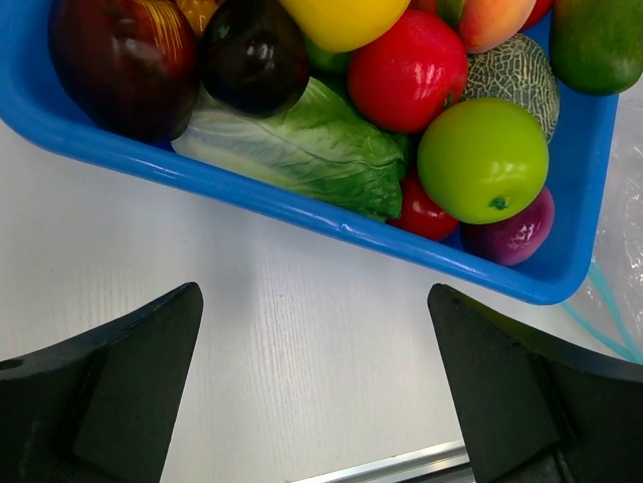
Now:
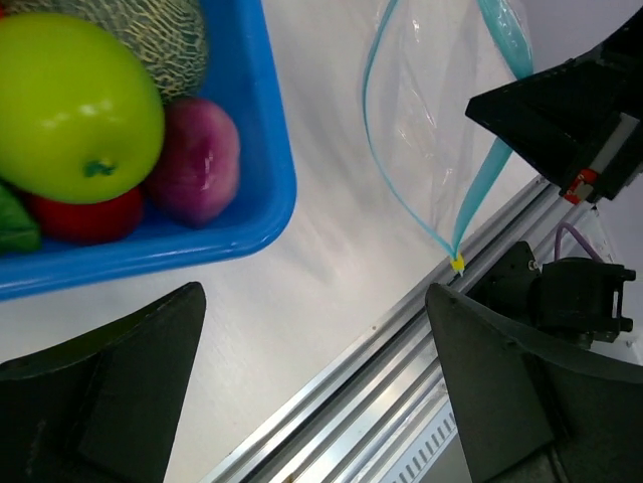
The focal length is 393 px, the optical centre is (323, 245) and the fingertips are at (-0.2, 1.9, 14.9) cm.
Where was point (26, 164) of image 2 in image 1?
[462, 184]
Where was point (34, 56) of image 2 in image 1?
[500, 125]
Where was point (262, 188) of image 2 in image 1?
[559, 262]
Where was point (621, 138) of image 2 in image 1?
out of view
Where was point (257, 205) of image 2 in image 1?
[552, 272]
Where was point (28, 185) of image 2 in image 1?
[443, 198]
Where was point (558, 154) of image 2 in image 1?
out of view
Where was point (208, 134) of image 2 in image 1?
[543, 208]
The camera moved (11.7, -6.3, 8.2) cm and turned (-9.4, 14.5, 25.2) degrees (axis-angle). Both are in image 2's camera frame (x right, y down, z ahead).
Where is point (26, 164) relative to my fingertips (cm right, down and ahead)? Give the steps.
In image 1: (462, 184)
Lens distortion: small
Corrected for the turn = (462, 184) rotated by (9.4, -14.5, -25.2) degrees = (311, 89)
Disparity in x = 311 - 26 = 285 px
Pixels from centre = 311 - 323 = -12 px
Depth = (focal length · move right - pixels from centre · move ahead) / disparity = (393 · 11.7 - (-12) · 8.2) / 285 = (4598.1 - (-98.4)) / 285 = 4696.5 / 285 = 16.5 cm
Right of the camera = (x - centre x) · depth / focal length = (26 - 323) · 16.5 / 393 = -12.5 cm
Down from the camera = (y - centre y) · depth / focal length = (164 - 245) · 16.5 / 393 = -3.4 cm
From the fingertips = (right, down, depth) - fingertips = (-12.5, -3.4, 16.5) - (-0.2, 1.9, 14.9) = (-12.3, -5.3, 1.6) cm
Between the fingers? no
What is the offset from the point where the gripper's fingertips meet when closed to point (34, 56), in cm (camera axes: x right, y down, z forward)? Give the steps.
In image 1: (500, 125)
Lens distortion: small
Corrected for the turn = (500, 125) rotated by (9.4, -14.5, -25.2) degrees = (321, 16)
Disparity in x = 321 - 34 = 287 px
Pixels from centre = 321 - 323 = -2 px
Depth = (focal length · move right - pixels from centre · move ahead) / disparity = (393 · 11.7 - (-2) · 8.2) / 287 = (4598.1 - (-16.4)) / 287 = 4614.5 / 287 = 16.1 cm
Right of the camera ≈ -12.0 cm
Down from the camera ≈ -7.8 cm
From the fingertips = (right, down, depth) - fingertips = (-12.0, -7.8, 16.1) - (-0.2, 1.9, 14.9) = (-11.8, -9.7, 1.2) cm
Between the fingers? no
